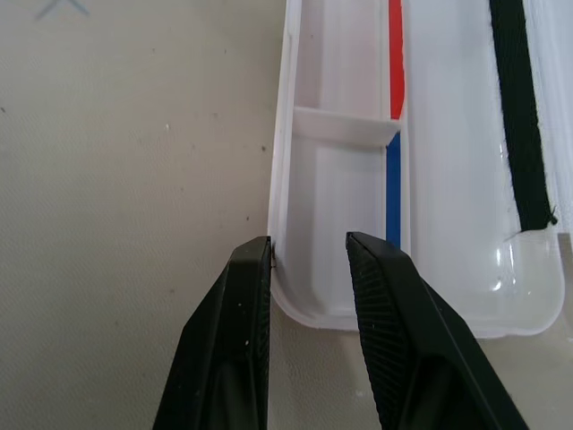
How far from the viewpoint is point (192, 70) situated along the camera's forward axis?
128 mm

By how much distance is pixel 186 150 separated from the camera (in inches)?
4.70

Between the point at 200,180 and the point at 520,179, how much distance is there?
0.110 m

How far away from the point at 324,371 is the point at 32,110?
0.126m

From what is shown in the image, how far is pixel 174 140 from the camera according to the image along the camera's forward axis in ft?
0.394

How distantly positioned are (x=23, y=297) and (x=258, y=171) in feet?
0.260

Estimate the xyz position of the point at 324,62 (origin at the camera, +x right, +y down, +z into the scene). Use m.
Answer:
(0.016, -0.056, 0.131)

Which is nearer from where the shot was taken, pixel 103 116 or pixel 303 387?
pixel 303 387

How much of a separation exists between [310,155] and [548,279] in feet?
0.277

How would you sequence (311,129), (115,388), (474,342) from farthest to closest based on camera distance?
(311,129)
(115,388)
(474,342)

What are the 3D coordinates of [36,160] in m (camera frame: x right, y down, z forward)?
(-0.079, -0.017, 0.113)

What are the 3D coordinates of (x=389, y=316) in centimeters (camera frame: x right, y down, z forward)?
(2.0, 1.9, 6.7)

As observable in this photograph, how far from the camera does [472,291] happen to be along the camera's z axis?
0.375ft

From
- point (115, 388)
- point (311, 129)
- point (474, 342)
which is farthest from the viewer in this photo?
point (311, 129)

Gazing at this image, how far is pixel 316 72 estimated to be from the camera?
0.424 ft

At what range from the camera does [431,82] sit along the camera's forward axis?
13.4 cm

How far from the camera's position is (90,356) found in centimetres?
9.8

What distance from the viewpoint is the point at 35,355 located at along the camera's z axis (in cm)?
9.7

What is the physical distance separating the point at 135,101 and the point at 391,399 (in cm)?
11.8

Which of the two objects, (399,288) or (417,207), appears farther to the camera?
(417,207)

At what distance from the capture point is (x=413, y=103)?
5.14 inches

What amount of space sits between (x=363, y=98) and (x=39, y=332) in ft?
0.420
